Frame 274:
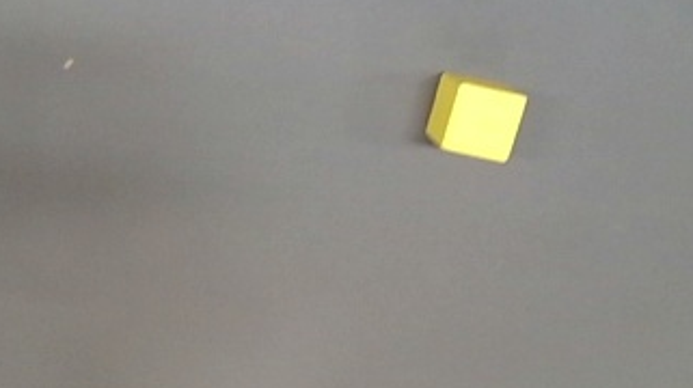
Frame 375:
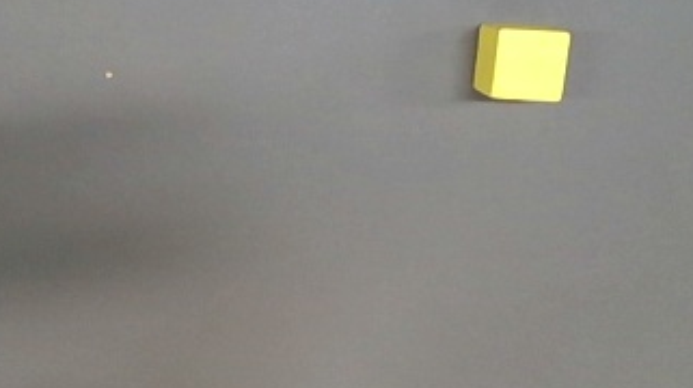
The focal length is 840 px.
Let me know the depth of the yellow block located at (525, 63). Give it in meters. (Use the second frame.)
roughly 0.573 m
